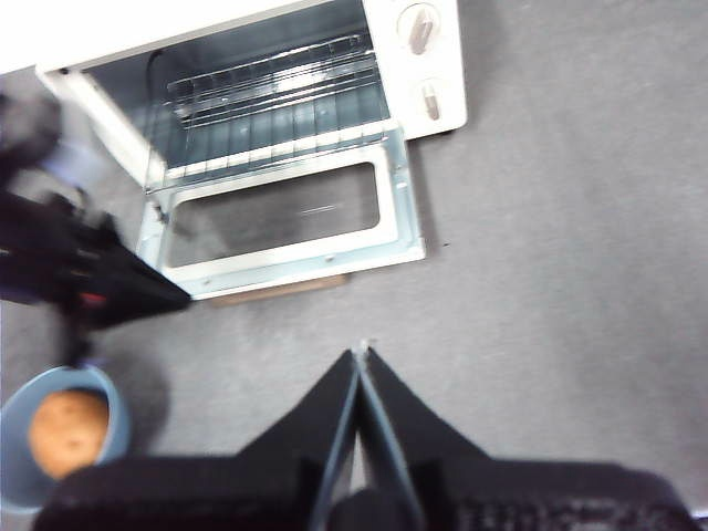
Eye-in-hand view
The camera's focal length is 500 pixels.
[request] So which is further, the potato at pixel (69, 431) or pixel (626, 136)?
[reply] pixel (626, 136)
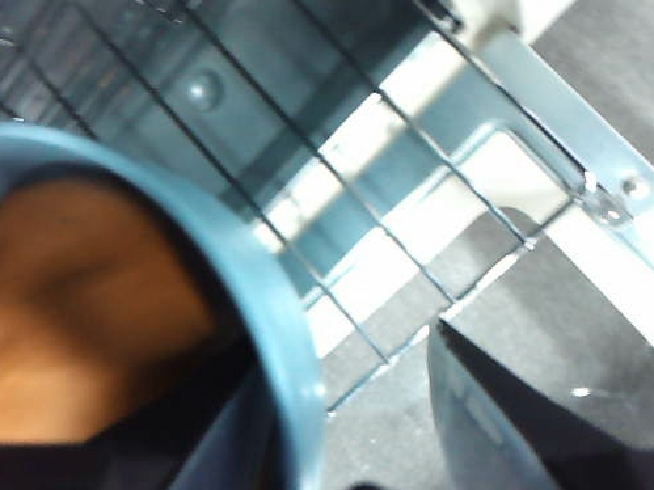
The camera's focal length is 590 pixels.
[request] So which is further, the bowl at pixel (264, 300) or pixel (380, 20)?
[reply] pixel (380, 20)
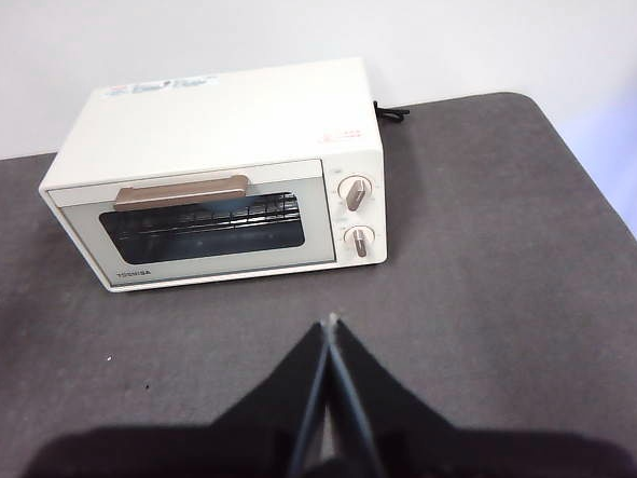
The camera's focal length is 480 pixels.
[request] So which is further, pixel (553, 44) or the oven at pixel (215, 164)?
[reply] pixel (553, 44)
